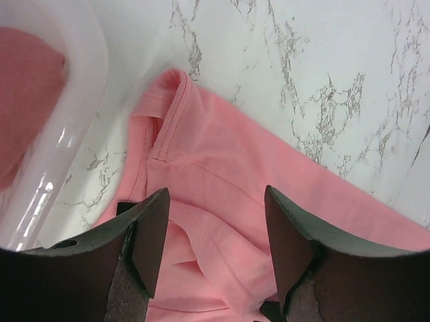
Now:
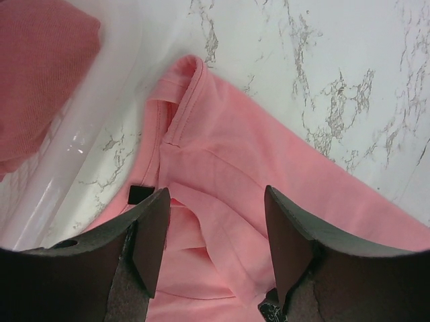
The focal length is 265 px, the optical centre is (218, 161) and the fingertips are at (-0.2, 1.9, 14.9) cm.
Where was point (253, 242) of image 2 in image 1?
[246, 253]
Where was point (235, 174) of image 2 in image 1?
[225, 185]
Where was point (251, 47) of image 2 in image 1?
[236, 58]
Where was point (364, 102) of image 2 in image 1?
[355, 106]
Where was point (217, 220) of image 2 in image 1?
[207, 233]
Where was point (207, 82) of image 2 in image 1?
[192, 95]
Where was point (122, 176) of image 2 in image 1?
[108, 195]
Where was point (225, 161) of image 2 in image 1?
[214, 173]
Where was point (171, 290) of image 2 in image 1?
[164, 305]
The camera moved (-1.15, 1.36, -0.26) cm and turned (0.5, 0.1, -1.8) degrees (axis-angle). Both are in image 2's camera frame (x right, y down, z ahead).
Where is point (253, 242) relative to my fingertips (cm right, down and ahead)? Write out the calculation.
In image 1: (246, 253)
Lens distortion: small
Corrected for the turn = (246, 253) rotated by (-0.5, -0.1, 1.8) degrees = (243, 256)
Parallax in y = 256 - 242 = 14 px
Pixels from centre = 256 - 161 = 95 px
Depth = (focal length · move down - pixels from centre · move ahead) / parallax = (265 · 1.36 - 95 · (-0.26)) / 14 = (360.4 - (-24.7)) / 14 = 385.1 / 14 = 27.5 cm
Right of the camera = (x - centre x) · depth / focal length = (253 - 218) · 27.5 / 265 = 3.6 cm
Down from the camera = (y - centre y) · depth / focal length = (242 - 161) · 27.5 / 265 = 8.4 cm
Offset = (right, down, depth) - fingertips = (3.6, 8.4, 27.5) - (-0.2, 1.9, 14.9) = (3.8, 6.5, 12.6) cm
If I closed now, would that point be between the fingertips? no
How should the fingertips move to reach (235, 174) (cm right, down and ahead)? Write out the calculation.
In image 1: (225, 185)
Lens distortion: small
Corrected for the turn = (225, 185) rotated by (-0.5, -0.1, 1.8) degrees = (224, 188)
Parallax in y = 188 - 174 = 14 px
Pixels from centre = 188 - 161 = 27 px
Depth = (focal length · move down - pixels from centre · move ahead) / parallax = (265 · 1.36 - 27 · (-0.26)) / 14 = (360.4 - (-7.02)) / 14 = 367.42 / 14 = 26.2 cm
Right of the camera = (x - centre x) · depth / focal length = (235 - 218) · 26.2 / 265 = 1.7 cm
Down from the camera = (y - centre y) · depth / focal length = (174 - 161) · 26.2 / 265 = 1.3 cm
Offset = (right, down, depth) - fingertips = (1.7, 1.3, 26.2) - (-0.2, 1.9, 14.9) = (1.9, -0.6, 11.3) cm
If I closed now, would that point be between the fingertips? no
